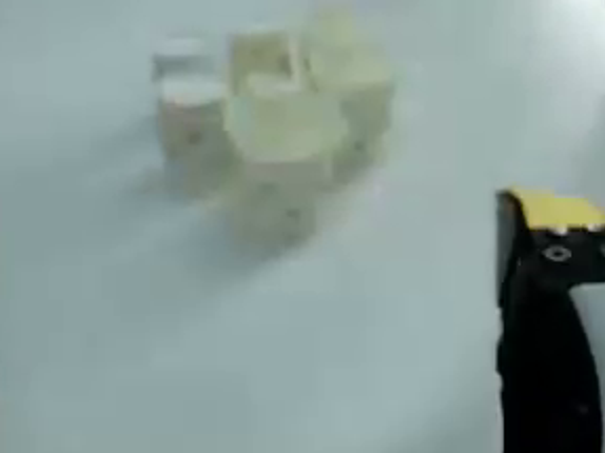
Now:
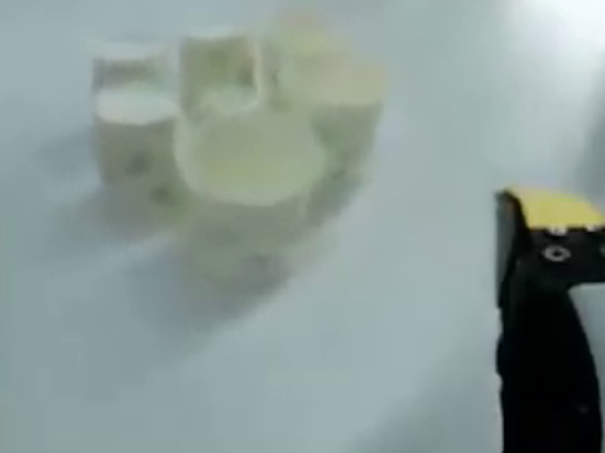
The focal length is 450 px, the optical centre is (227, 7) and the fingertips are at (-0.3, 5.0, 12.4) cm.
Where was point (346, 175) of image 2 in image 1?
[370, 147]
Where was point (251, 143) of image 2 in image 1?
[287, 117]
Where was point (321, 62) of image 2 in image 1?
[351, 52]
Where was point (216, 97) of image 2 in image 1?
[257, 82]
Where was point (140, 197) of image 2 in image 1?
[193, 166]
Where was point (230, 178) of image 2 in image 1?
[270, 146]
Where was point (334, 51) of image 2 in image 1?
[366, 43]
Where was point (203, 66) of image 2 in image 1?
[246, 58]
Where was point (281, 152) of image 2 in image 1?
[312, 124]
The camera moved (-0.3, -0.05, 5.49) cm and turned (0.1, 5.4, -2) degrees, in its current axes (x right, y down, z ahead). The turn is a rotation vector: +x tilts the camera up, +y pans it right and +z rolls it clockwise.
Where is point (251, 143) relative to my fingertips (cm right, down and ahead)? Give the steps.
In image 1: (287, 117)
Lens distortion: small
Without the rotation = (287, 117) rotated by (-0.1, -5.4, 2) degrees = (240, 118)
Shift in y = 118 − 143 = -25 px
Pixels from centre = 118 − 7 = 111 px
Depth = (focal length × move down − pixels from centre × move ahead) ÷ shift = (450 × (-0.05) − 111 × 5.49) ÷ (-25) = (-22.5 − 609.39) ÷ (-25) = -631.89 ÷ (-25) = 25.3 cm
Right of the camera ≈ 1.4 cm
Down from the camera ≈ 7.9 cm
From the fingertips = (right, down, depth) − fingertips = (1.4, 7.9, 25.3) − (-0.3, 5.0, 12.4) = (1.7, 2.9, 12.9) cm
Between the fingers? no
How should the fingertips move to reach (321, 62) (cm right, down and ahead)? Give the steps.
In image 1: (351, 52)
Lens distortion: too large to triangulate
Estimated depth ≈ 31.8 cm
Right of the camera ≈ 6.8 cm
Down from the camera ≈ 3.9 cm
From the fingertips = (right, down, depth) − fingertips = (6.8, 3.9, 31.8) − (-0.3, 5.0, 12.4) = (7.1, -1.1, 19.4) cm
Between the fingers? no
